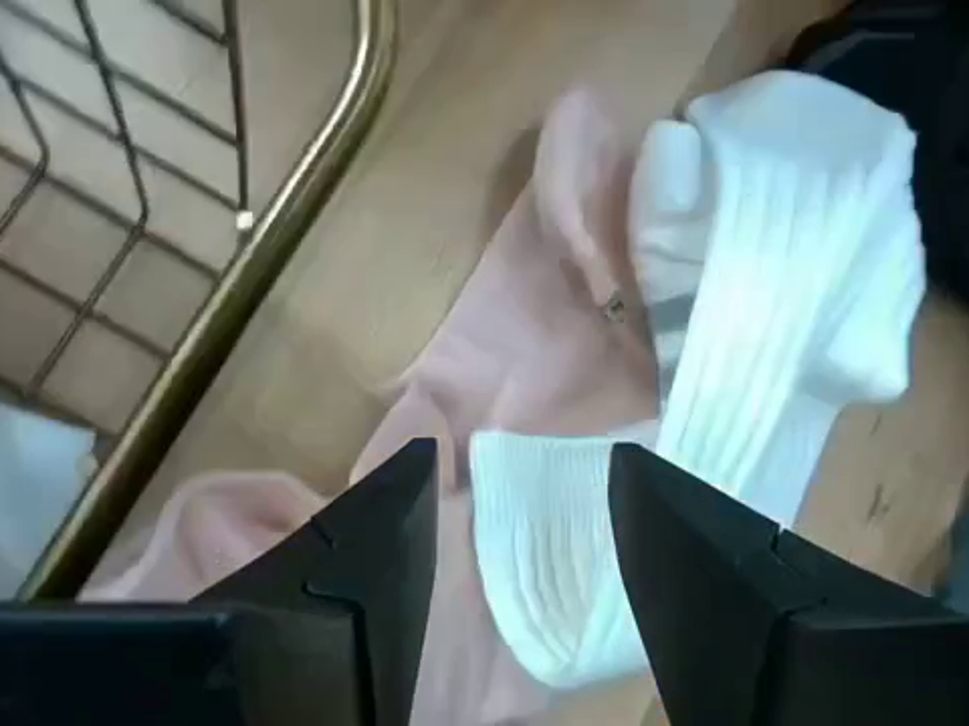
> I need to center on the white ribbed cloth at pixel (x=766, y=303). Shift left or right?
right
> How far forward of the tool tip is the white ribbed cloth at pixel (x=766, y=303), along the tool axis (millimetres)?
55
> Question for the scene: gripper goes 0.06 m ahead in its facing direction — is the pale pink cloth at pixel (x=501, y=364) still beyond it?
Yep.
